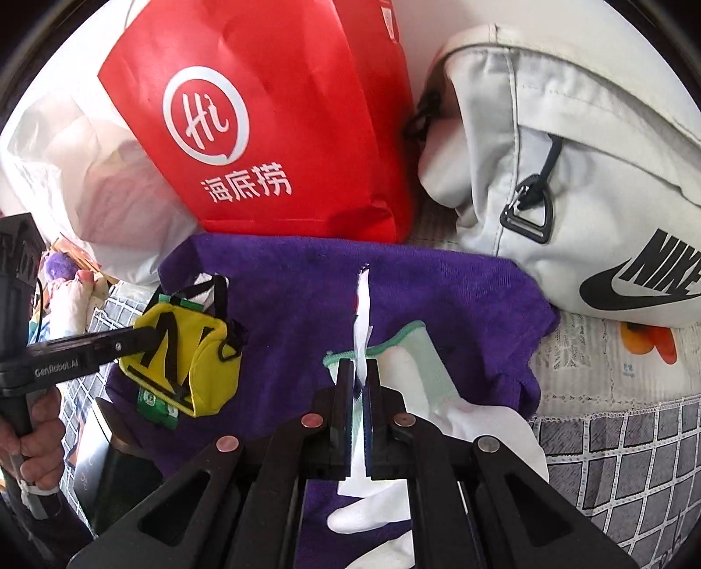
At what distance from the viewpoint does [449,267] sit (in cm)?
16.7

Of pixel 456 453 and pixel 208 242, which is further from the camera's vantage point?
pixel 208 242

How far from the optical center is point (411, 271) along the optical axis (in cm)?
18.0

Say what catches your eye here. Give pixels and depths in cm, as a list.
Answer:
- red bag [271, 113]: 12.6 cm
- glove [420, 363]: 13.9 cm
- pale grey sling bag [568, 166]: 9.6 cm

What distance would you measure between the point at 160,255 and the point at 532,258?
370mm

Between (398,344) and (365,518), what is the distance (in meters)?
0.10

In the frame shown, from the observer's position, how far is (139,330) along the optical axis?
15.6 centimetres

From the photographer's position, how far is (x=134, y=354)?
0.15 metres

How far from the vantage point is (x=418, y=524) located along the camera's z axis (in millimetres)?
42

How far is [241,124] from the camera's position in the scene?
136mm

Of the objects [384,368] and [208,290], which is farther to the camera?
[208,290]

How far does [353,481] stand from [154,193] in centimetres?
34.0

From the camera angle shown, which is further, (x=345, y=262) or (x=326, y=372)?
(x=345, y=262)

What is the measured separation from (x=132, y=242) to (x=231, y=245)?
14.2cm

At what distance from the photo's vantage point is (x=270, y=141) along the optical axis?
14.4cm

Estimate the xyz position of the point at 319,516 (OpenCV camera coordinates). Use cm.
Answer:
(-2.3, 13.5, 12.5)

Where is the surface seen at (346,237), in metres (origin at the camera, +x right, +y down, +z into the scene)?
(-0.007, -0.046, 0.203)

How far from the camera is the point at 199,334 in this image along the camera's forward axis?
0.576 feet
